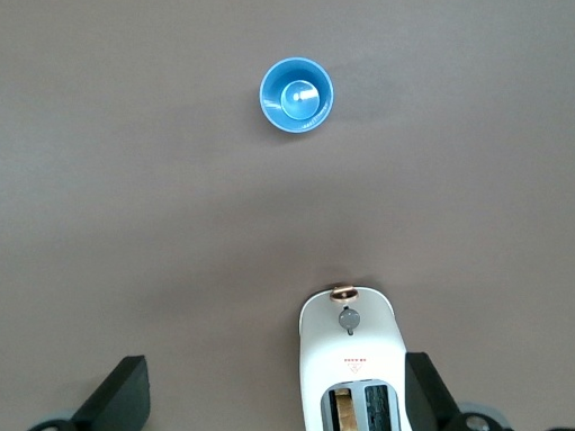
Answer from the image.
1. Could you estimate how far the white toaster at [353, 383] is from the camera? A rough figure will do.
Close to 497 mm.
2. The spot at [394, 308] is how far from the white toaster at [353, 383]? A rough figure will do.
Roughly 173 mm in a straight line.
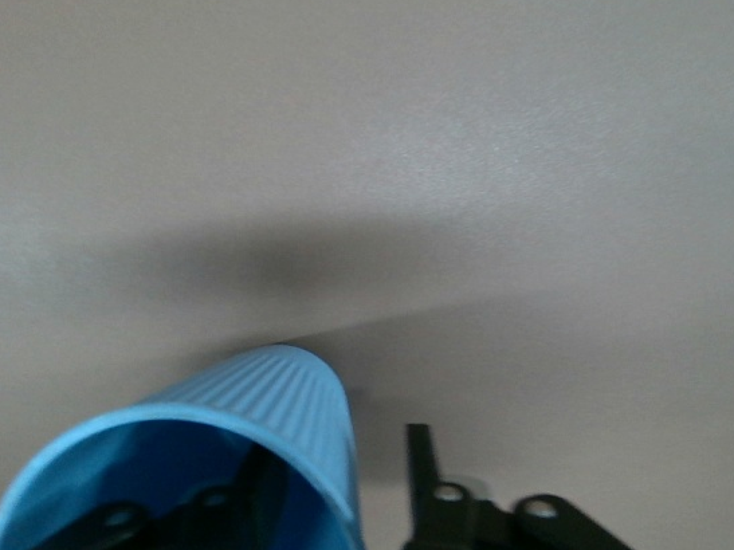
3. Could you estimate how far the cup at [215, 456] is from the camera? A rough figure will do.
Close to 216 mm.
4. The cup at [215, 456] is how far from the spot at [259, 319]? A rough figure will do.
Roughly 59 mm in a straight line.
